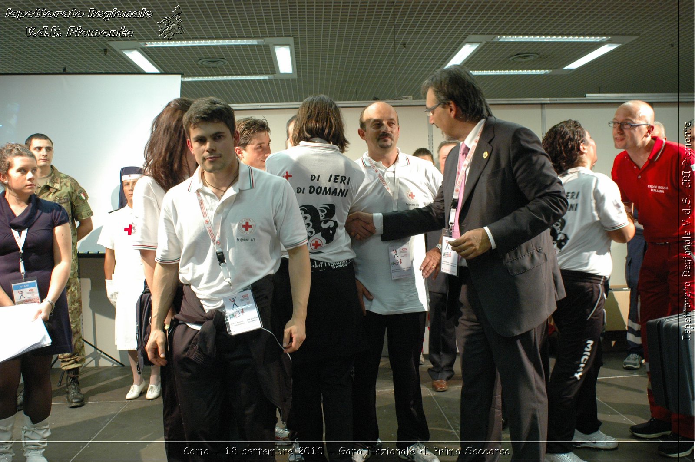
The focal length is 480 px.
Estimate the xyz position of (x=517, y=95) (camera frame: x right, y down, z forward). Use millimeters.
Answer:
(3800, -3031, 10727)

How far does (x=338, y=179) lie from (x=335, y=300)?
520mm

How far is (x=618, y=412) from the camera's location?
2.95 metres

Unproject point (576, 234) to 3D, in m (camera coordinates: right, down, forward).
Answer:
(1.16, 0.02, 2.42)

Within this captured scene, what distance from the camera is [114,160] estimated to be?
4.02 metres

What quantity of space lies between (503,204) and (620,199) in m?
1.07

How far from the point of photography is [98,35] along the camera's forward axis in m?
6.26

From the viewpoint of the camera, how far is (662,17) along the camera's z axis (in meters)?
6.57

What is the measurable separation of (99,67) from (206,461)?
25.9 feet

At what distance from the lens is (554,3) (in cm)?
588

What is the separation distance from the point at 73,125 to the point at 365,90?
6449 mm

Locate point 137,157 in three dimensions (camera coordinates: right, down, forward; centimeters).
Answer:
(-178, -62, 404)

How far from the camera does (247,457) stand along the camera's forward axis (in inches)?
63.4

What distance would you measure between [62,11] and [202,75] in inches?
102

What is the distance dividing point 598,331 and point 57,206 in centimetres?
299

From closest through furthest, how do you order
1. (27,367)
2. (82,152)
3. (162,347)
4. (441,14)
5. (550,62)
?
(162,347), (27,367), (82,152), (441,14), (550,62)

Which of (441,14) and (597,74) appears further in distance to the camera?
(597,74)

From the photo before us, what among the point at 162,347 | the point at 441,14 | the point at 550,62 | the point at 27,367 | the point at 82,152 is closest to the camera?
the point at 162,347

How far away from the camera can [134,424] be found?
3045 mm

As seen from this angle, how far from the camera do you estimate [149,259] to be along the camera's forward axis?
1.82 metres

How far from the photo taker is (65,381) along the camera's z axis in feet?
13.0

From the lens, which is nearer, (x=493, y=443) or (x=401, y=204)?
(x=493, y=443)

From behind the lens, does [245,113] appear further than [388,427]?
Yes
